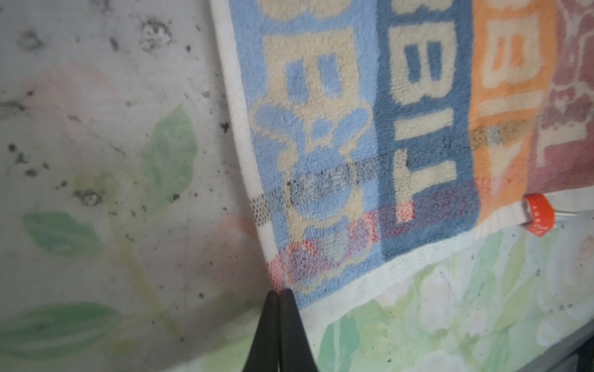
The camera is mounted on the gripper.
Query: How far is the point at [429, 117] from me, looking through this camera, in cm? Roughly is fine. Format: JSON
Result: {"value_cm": 11}
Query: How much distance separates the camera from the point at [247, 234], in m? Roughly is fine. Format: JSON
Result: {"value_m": 0.10}
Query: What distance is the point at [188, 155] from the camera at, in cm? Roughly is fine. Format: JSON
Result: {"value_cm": 8}
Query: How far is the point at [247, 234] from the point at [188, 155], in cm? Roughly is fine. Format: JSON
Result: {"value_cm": 4}
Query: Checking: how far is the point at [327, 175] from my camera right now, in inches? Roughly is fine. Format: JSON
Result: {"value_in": 4}
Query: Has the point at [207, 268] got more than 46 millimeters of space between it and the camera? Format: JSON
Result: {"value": true}
